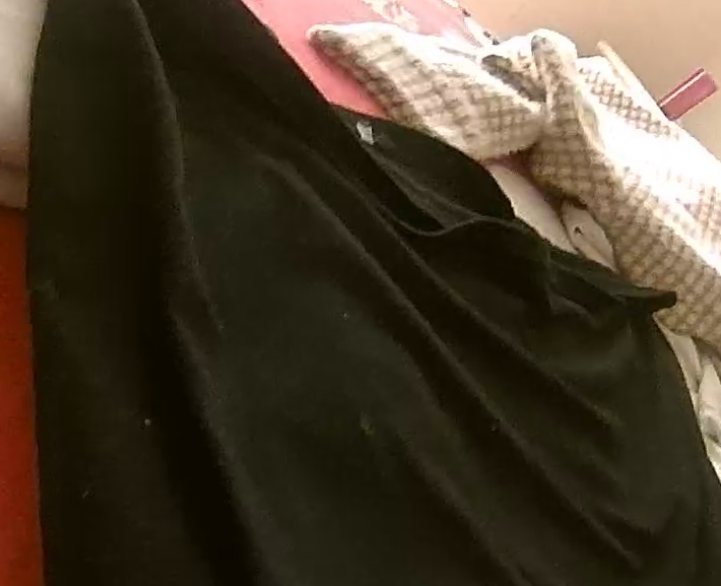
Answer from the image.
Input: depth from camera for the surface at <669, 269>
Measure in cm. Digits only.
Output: 57.6
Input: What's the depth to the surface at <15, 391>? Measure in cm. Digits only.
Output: 15.8
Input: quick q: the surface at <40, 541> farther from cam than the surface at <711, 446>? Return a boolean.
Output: False
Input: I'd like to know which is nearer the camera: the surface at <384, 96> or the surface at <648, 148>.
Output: surface at <384, 96>
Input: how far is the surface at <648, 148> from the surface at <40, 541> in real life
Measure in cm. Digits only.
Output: 70.2
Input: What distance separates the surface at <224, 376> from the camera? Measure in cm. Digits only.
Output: 16.9
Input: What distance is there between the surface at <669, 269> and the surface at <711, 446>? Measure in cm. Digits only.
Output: 14.6
